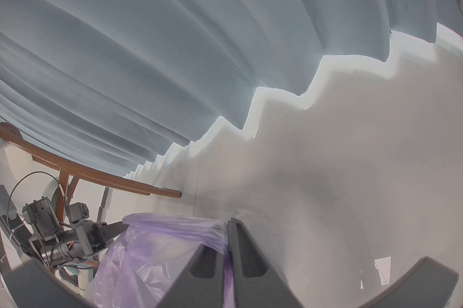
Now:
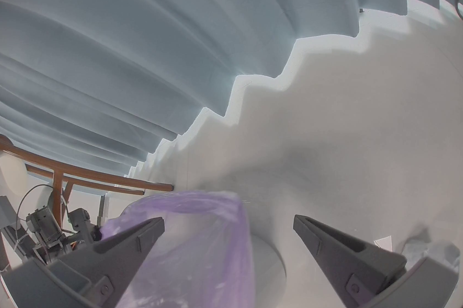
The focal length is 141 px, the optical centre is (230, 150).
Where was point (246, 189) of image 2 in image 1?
[259, 209]
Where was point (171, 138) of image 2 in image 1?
[183, 144]
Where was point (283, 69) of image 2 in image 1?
[308, 86]
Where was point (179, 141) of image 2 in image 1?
[191, 147]
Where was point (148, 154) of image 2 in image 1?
[158, 156]
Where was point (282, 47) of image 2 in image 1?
[309, 63]
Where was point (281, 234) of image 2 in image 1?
[290, 258]
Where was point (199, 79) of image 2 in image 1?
[219, 89]
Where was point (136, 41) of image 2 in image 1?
[156, 43]
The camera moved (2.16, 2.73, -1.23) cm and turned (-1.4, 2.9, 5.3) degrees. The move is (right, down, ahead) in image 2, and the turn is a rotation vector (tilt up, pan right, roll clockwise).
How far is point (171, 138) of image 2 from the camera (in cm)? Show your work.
Match in image 1: (183, 144)
Lens distortion: small
Corrected for the turn = (183, 144) rotated by (1.4, -2.9, -5.3) degrees = (174, 145)
Shift in y = 145 - 138 = 7 px, too small to triangulate
Depth ≈ 52.2 cm
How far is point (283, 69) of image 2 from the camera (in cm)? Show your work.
Match in image 1: (308, 86)
Lens distortion: too large to triangulate
Depth ≈ 30.4 cm
